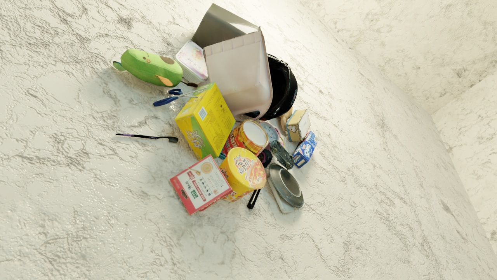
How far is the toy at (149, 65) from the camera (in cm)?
109.4
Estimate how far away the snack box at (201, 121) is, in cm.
108.8
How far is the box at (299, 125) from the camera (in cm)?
149.0
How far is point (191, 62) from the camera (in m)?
1.252
